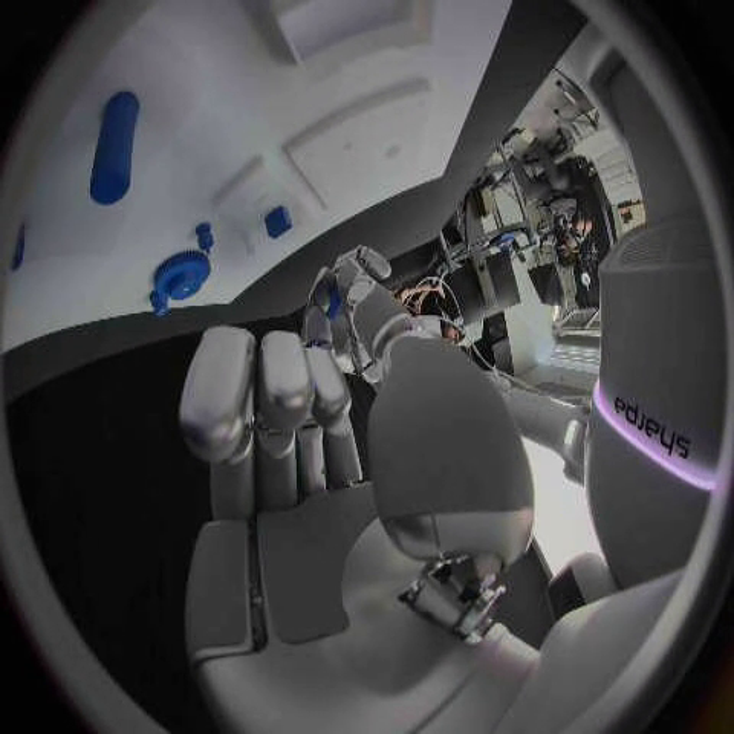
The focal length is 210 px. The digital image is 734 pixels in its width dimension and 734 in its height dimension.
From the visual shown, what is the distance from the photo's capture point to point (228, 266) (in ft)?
0.701

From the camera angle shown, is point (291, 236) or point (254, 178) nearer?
point (254, 178)

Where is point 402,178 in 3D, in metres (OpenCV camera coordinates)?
(0.050, -0.181, 0.207)

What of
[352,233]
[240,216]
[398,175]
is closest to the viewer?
[240,216]

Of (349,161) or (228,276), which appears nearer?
(349,161)

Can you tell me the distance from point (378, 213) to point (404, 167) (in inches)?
4.16

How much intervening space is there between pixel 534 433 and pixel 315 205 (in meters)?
0.535

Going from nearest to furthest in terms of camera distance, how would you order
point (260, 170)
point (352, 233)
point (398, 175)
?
1. point (260, 170)
2. point (398, 175)
3. point (352, 233)

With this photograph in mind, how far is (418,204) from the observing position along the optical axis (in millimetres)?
302

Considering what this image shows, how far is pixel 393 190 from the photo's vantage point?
0.231 m

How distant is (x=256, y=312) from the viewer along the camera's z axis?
0.468 metres

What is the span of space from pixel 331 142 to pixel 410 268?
130.0cm

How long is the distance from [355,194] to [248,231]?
12.4 centimetres

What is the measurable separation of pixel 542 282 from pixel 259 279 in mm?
2858

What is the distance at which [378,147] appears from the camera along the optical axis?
14.0 centimetres

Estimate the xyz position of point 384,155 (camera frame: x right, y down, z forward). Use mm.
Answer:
(22, -156, 152)

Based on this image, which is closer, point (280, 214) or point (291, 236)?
point (280, 214)

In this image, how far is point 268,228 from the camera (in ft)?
0.542

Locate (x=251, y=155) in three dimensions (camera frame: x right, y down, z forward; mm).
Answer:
(-74, -114, 100)

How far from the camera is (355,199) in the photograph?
21.9 centimetres

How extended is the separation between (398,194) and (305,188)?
0.153 meters

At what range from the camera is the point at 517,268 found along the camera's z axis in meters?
2.078

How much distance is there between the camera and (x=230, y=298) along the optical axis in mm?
304
